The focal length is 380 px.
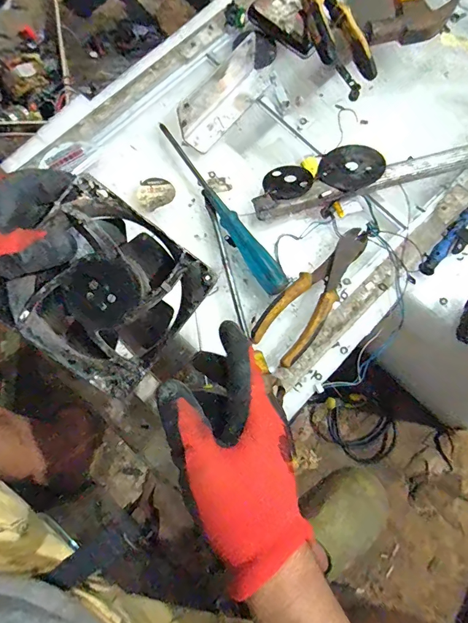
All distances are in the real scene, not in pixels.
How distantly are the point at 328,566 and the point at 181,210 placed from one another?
0.556 meters

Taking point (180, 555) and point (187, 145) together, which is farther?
point (180, 555)

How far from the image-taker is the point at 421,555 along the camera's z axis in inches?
24.99

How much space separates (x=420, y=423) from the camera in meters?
0.649

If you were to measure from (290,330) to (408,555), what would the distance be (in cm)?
49.9

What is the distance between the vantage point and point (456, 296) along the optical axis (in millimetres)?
430

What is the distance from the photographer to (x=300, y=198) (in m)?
0.423

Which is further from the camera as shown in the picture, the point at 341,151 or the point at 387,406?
the point at 387,406

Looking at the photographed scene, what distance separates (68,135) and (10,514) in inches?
16.64

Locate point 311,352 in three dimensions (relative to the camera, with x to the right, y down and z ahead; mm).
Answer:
(83, 44, 408)

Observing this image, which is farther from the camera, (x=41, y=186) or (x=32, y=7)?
(x=32, y=7)

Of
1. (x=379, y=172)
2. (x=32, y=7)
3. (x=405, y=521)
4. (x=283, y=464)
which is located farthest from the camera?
(x=32, y=7)

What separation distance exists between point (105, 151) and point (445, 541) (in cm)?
79.3

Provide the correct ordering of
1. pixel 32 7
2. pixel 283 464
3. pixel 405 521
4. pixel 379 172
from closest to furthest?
pixel 283 464 < pixel 379 172 < pixel 405 521 < pixel 32 7

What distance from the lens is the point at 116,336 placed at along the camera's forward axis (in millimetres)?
275

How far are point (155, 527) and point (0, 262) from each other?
1.785 feet

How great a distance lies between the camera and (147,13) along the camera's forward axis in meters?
0.887

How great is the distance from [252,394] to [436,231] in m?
0.324

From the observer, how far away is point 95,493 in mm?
647

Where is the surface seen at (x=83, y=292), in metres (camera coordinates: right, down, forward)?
(-0.106, -0.013, 0.267)

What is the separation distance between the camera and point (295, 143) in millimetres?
463

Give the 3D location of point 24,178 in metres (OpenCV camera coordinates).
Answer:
(-0.139, -0.089, 0.254)

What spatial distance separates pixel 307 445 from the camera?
0.675 m
